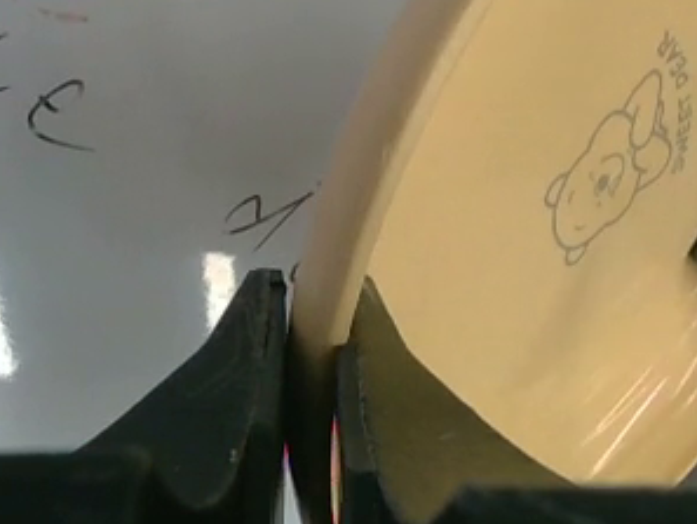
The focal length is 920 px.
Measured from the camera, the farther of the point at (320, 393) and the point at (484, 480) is the point at (320, 393).
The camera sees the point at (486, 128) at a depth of 153 millimeters.
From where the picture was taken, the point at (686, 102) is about 196 millimeters away.
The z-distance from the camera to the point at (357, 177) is 106 millimeters.
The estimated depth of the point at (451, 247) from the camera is 160 millimeters.
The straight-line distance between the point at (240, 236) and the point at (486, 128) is 163 millimeters.
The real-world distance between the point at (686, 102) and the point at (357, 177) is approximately 117 millimeters.
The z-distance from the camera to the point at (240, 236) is 305 millimeters.
